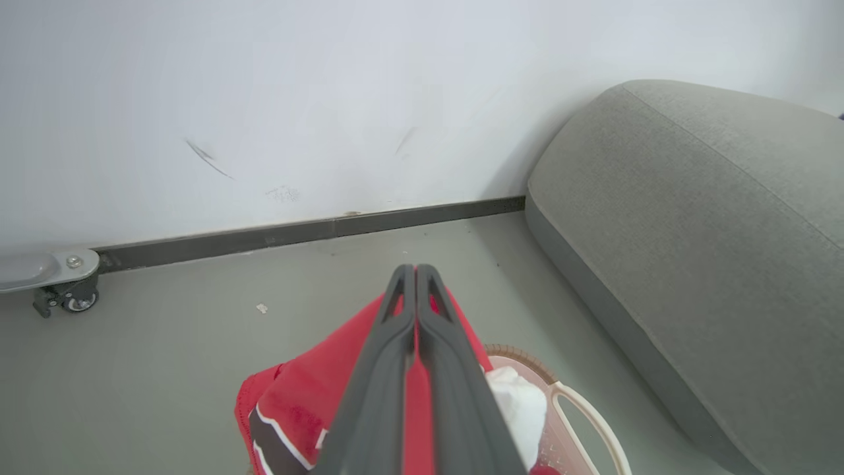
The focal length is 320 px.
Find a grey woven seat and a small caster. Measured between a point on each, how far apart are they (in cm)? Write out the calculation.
Grey woven seat: pixel (692, 231), depth ≈ 38.2 cm
Small caster: pixel (73, 299), depth ≈ 36.9 cm
Offset across the image ≈ 76.4 cm
Depth offset = 38.2 - 36.9 = 1.3 cm
Distance = √(offset across the image² + depth offset²) = √(76.4² + 1.3²) = 76.4 cm
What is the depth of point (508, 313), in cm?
56.0
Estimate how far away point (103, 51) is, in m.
0.266
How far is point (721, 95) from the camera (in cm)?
44.7
